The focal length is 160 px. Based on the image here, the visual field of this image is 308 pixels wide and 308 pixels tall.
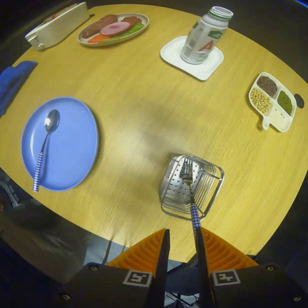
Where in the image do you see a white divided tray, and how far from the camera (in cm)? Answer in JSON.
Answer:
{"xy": [274, 101], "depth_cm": 30.6}

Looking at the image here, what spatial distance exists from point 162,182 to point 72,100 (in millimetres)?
274

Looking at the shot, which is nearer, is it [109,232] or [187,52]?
[187,52]

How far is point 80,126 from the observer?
0.998 feet

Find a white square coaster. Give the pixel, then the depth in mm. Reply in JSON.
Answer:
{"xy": [204, 70], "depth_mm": 313}

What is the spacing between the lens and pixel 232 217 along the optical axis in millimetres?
326

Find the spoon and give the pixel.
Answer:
[40,164]

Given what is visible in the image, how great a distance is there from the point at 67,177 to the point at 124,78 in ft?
0.87

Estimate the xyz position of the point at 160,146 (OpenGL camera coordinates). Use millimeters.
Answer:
(13, 17, -320)

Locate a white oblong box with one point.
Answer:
[58, 25]

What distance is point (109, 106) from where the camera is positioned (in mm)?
316

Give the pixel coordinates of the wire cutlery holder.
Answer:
(175,187)

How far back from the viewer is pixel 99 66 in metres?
0.32

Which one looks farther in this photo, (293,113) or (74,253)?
(74,253)

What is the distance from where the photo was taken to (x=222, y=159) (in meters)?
0.33

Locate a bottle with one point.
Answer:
[205,35]

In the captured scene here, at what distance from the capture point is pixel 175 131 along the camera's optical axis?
32.1cm

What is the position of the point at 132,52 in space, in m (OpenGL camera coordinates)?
(-0.068, 0.285, -0.317)

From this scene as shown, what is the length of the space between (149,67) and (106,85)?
0.339ft

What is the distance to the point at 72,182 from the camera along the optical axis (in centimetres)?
28.9

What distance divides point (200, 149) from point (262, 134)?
17.5cm

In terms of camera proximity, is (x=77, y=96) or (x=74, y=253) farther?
(x=74, y=253)

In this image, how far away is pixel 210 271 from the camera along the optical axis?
6.4cm
